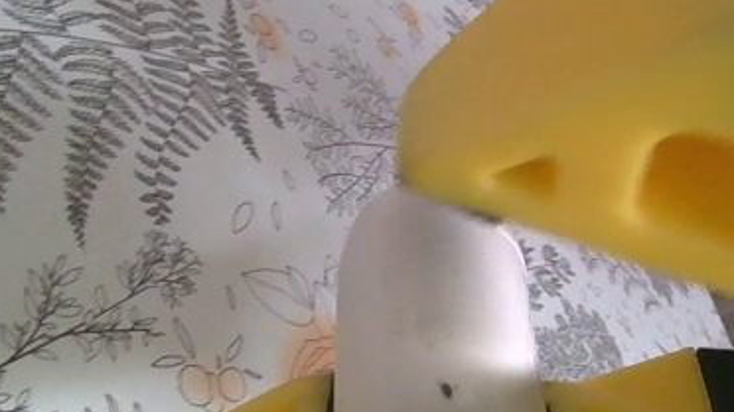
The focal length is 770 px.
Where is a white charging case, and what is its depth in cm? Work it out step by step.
Position in the image: (435, 340)
Edges: (334, 400), (543, 400)
Apparent size = 543 - 334 = 209 px
True size ≈ 2.1 cm
Distance = focal length * true size / apparent size = 770 * 2.1 / 209 = 7.7 cm
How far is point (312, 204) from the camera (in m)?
0.235
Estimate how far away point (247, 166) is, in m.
0.217
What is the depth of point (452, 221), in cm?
8.4
